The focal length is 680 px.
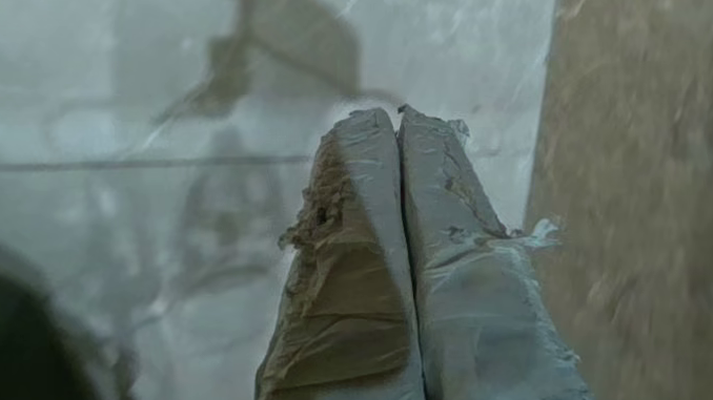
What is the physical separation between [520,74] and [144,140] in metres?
0.359

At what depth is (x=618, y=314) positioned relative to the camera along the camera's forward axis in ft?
1.890

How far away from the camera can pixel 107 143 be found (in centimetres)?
61.5

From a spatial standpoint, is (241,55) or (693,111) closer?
(693,111)

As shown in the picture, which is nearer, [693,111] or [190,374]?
[693,111]

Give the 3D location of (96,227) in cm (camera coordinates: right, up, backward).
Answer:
(-25.2, -2.6, -64.8)

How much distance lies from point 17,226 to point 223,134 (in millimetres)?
216

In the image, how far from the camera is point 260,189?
659 millimetres

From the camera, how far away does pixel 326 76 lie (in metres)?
0.622

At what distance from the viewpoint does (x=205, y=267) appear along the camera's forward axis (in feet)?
2.252

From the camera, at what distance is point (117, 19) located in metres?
0.572

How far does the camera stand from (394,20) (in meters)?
0.610

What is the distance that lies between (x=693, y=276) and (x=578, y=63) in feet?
0.690

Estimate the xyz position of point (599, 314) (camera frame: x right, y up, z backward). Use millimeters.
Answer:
(213, -101, -605)

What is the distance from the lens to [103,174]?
627mm

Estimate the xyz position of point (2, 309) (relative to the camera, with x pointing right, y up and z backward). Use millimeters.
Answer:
(-298, -92, -562)

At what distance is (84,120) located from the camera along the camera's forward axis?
0.602 metres

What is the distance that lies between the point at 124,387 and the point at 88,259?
6.25 inches

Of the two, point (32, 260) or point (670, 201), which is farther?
point (32, 260)

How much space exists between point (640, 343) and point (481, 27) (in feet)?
1.000

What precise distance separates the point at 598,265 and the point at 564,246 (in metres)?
0.060
